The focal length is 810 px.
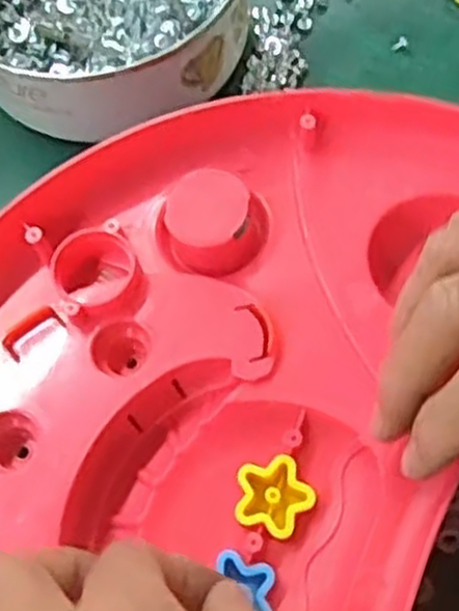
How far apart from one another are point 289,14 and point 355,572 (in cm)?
26.4

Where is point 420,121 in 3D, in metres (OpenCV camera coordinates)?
(0.073, -0.071, 0.309)

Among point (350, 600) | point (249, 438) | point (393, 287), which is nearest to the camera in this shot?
point (350, 600)

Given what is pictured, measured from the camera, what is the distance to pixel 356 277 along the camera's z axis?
30.1 cm

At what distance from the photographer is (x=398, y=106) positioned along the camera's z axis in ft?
1.01

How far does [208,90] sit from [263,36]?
46 mm

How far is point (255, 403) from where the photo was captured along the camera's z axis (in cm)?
28.8

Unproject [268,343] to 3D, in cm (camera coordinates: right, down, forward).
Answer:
(1.4, 1.4, 29.2)

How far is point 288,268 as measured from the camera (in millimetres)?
306

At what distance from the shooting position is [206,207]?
0.30m

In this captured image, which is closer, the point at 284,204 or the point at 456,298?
the point at 456,298

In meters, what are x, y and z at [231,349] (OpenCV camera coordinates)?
(0.001, 0.016, 0.292)

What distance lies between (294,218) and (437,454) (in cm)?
11.7

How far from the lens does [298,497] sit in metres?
0.28

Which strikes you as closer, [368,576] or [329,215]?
[368,576]

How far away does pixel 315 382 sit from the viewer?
0.29 m

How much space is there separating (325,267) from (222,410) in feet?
0.22

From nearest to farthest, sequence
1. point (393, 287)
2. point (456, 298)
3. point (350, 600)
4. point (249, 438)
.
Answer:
1. point (456, 298)
2. point (350, 600)
3. point (249, 438)
4. point (393, 287)

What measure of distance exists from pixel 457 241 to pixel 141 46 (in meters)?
0.19

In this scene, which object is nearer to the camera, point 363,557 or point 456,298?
point 456,298

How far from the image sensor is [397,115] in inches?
12.22

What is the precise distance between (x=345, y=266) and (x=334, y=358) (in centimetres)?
3.8

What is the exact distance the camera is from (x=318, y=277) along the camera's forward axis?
0.30 meters
